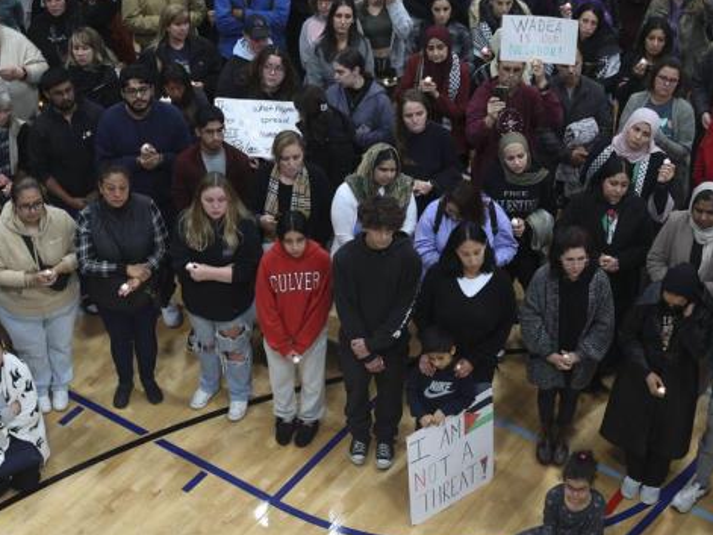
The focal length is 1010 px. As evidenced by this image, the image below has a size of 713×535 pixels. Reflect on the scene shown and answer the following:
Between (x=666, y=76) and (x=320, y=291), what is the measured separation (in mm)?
2698

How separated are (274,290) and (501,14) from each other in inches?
130

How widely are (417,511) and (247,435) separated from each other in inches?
50.4

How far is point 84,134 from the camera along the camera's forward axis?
263 inches

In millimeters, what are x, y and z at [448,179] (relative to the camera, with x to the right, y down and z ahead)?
(593, -564, 6464)

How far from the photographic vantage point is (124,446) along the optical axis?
6.16 meters

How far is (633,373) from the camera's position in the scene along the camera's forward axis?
216 inches

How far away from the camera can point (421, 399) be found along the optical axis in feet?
18.2

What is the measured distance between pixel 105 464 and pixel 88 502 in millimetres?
315

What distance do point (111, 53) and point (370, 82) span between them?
2.44 metres

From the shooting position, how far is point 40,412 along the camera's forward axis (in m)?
5.93

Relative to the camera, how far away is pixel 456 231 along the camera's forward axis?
534 cm

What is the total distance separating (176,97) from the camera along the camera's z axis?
22.5ft

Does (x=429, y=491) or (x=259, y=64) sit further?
(x=259, y=64)

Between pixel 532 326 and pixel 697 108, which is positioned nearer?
pixel 532 326

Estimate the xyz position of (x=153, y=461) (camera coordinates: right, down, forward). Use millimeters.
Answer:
(-1223, 1168, 6044)

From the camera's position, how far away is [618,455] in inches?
241

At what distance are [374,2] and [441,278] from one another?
314 centimetres

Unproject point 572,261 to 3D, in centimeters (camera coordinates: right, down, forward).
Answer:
(115, -3, 534)

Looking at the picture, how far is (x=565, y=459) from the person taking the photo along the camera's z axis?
19.8 feet

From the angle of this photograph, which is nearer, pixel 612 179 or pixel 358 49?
pixel 612 179
